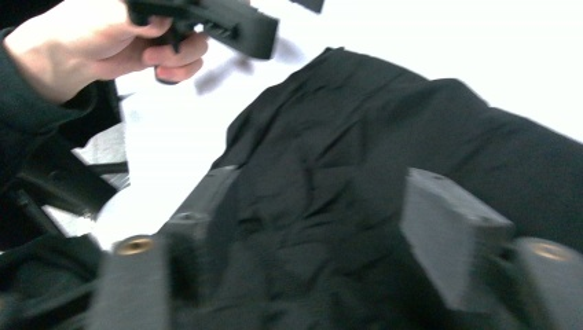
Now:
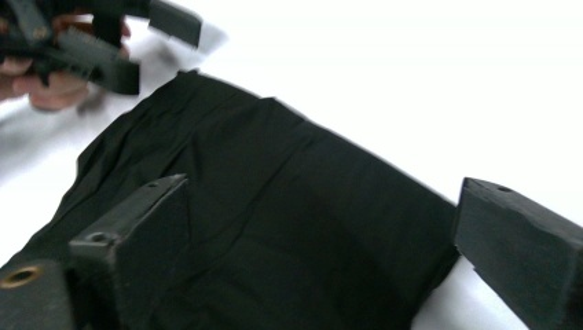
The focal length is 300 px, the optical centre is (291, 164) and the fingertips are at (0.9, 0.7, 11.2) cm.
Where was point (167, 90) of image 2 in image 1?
[321, 64]
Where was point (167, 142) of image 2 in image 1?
[326, 118]
